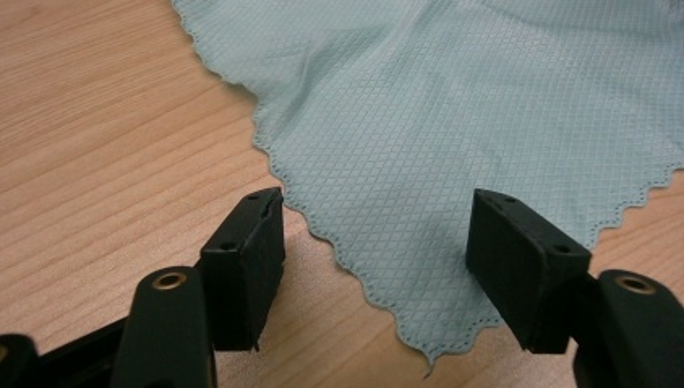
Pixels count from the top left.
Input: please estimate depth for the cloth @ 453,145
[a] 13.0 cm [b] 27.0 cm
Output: [a] 13.0 cm
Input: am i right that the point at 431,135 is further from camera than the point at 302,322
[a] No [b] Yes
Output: [b] Yes
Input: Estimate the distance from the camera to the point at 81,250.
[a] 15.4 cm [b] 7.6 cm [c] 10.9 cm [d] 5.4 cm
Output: [c] 10.9 cm
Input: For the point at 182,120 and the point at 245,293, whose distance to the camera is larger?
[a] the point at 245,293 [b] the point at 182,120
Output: [b] the point at 182,120
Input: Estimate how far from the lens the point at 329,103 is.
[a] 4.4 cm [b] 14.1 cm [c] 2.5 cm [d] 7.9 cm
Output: [b] 14.1 cm
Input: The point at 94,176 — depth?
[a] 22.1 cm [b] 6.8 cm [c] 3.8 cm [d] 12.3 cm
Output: [d] 12.3 cm
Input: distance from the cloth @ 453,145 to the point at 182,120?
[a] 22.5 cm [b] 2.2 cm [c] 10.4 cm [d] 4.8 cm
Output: [c] 10.4 cm
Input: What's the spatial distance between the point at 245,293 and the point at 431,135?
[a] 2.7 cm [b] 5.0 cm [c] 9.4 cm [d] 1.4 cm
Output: [c] 9.4 cm
